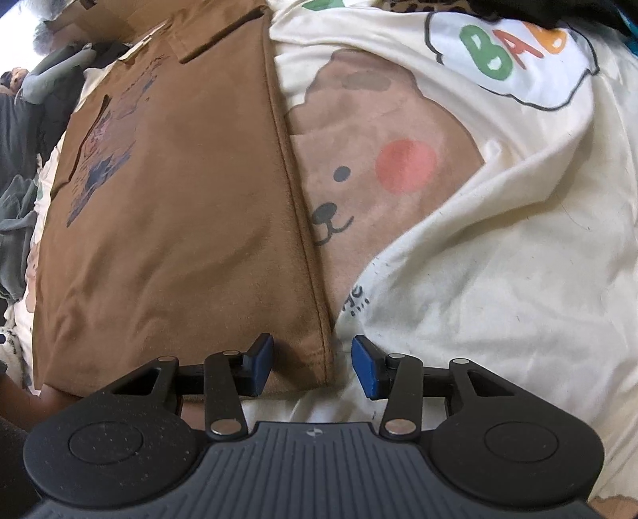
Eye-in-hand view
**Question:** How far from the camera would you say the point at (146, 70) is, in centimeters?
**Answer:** 35.4 centimeters

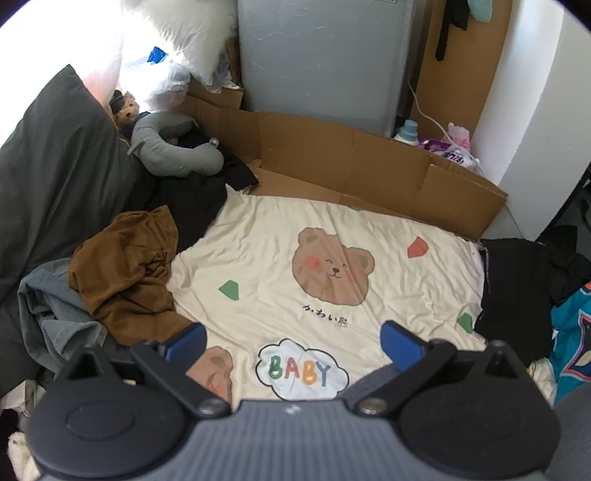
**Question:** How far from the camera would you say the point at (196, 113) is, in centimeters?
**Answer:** 79.3 centimeters

